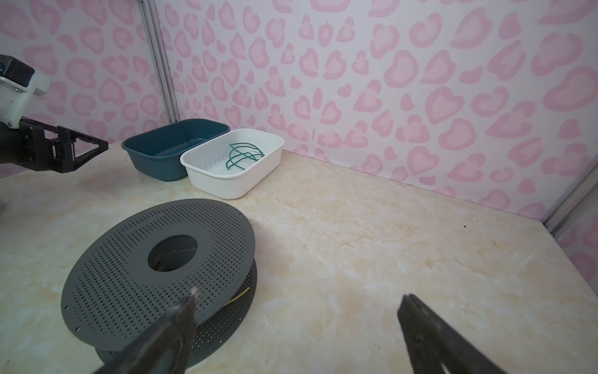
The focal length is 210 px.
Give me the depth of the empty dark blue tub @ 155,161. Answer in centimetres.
44.9

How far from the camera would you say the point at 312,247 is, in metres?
0.365

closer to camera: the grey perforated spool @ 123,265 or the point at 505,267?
grey perforated spool @ 123,265

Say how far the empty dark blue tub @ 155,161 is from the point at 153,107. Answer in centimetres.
47.5

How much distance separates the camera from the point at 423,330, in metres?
0.077

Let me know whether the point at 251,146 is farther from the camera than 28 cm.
yes

